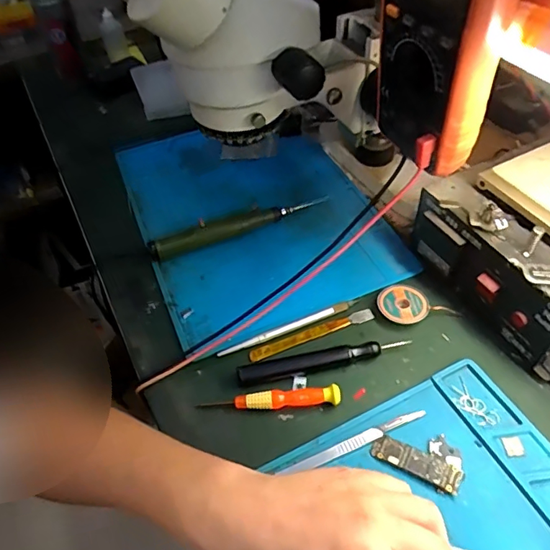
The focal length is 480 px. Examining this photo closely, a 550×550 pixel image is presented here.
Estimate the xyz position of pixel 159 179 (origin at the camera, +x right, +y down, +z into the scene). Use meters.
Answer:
(-0.146, -0.121, 0.602)

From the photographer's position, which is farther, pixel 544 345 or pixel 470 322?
pixel 470 322

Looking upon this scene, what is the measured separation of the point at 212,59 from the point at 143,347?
0.250 meters

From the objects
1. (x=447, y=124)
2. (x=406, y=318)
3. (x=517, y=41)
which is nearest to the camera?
(x=517, y=41)

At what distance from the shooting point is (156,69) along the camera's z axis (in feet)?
2.290

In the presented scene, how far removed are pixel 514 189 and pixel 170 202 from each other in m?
0.402

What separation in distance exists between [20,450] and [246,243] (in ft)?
0.935

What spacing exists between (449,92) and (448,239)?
14.9 centimetres

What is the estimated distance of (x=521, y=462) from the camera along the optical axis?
13.83 inches

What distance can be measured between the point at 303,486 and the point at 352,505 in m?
0.032

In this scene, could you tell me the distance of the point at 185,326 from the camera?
45.2 centimetres

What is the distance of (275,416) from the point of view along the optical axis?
0.391 metres

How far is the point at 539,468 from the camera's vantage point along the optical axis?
34.7cm

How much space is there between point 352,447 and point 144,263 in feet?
0.854

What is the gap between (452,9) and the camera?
0.272m

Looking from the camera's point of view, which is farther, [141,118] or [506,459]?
[141,118]

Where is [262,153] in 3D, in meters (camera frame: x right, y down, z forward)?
(-0.016, -0.158, 0.619)

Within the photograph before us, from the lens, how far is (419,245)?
0.455 meters

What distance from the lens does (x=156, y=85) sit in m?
0.717

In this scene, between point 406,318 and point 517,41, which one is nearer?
point 517,41

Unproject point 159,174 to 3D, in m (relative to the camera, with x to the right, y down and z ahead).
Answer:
(-0.144, -0.126, 0.599)

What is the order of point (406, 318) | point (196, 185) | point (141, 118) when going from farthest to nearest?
point (141, 118), point (196, 185), point (406, 318)

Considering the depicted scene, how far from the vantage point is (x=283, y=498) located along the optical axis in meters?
0.286
